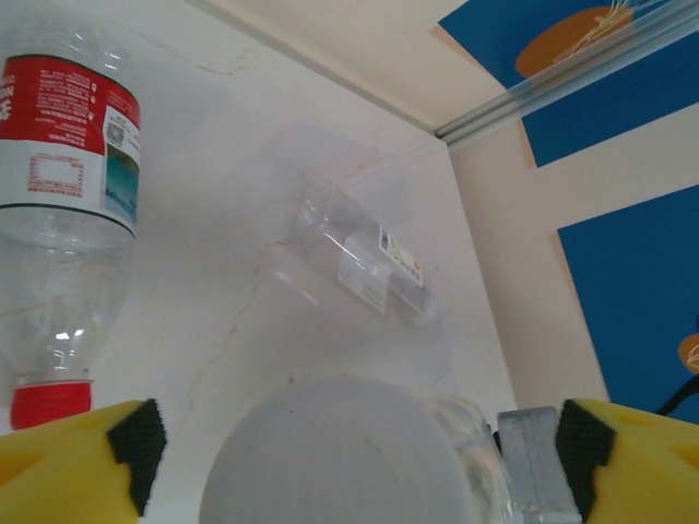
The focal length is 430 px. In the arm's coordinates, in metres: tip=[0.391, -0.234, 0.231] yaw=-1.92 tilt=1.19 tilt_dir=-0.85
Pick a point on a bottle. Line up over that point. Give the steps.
Bottle: at (339, 239)
Where the gripper would land: (39, 466)
Gap right in the image ≈ 0.212 m
Gap up in the image ≈ 0.229 m
Image right, in the arm's axes = (cos(yaw), sin(yaw)) = (cos(-1.92), sin(-1.92)) = (-0.342, -0.940)
Image up, in the arm's axes = (-sin(yaw), cos(yaw)) = (0.940, -0.342)
Move = gap right × image right + gap up × image up = 0.212 × (-0.342, -0.940) + 0.229 × (0.940, -0.342) = (0.143, -0.278) m
New position = tip + move = (0.391, -0.234) + (0.143, -0.278) = (0.534, -0.512) m
Distance to move = √(0.143² + (-0.278)²) = 0.313 m
Already lined up (within 0.02 m)? 0.313 ≥ 0.02, so no
